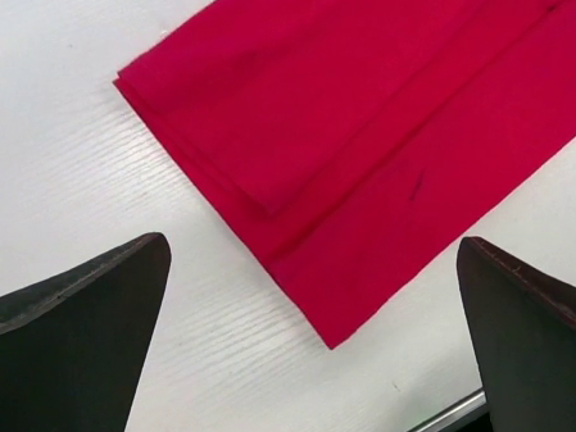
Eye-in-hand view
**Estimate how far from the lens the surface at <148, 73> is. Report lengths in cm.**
about 32.2 centimetres

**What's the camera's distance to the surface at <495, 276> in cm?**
about 11.5 centimetres

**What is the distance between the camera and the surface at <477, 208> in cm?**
about 34.7 centimetres

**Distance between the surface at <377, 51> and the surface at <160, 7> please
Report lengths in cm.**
about 14.4 centimetres

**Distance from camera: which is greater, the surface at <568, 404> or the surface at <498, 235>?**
the surface at <498, 235>

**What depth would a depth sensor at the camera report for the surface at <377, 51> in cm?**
about 33.0 centimetres

